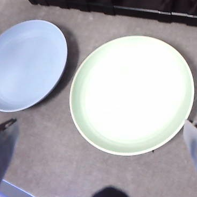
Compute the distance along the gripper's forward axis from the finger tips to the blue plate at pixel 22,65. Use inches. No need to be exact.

14in

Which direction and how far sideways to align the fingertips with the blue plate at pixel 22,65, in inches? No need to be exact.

left: 7in

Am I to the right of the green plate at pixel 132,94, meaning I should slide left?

no

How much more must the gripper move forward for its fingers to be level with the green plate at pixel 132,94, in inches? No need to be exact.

10in

